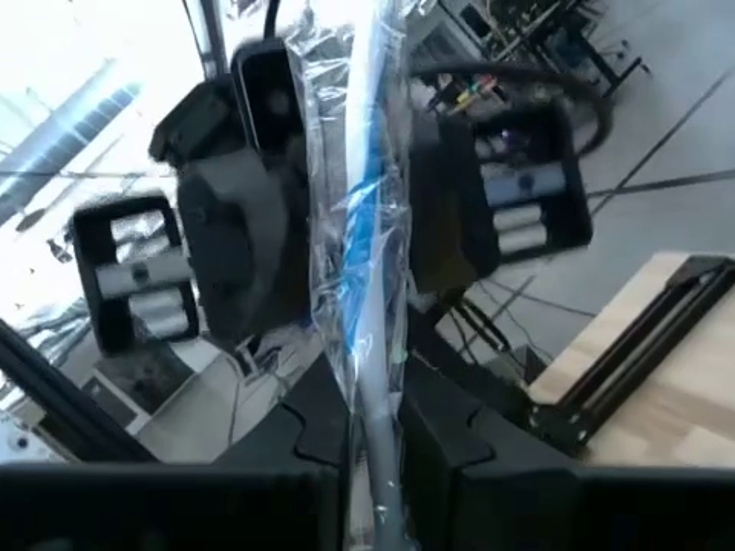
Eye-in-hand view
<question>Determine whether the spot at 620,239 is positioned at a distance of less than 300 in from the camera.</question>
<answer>yes</answer>
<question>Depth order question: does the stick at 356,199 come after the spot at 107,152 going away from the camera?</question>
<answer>no</answer>
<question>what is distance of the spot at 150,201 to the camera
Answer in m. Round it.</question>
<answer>0.18 m</answer>
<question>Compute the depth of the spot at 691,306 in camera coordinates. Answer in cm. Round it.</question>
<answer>73 cm</answer>
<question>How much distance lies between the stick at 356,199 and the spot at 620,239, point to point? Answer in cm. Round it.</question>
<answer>317 cm</answer>
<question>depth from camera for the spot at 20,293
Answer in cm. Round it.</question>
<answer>367 cm</answer>
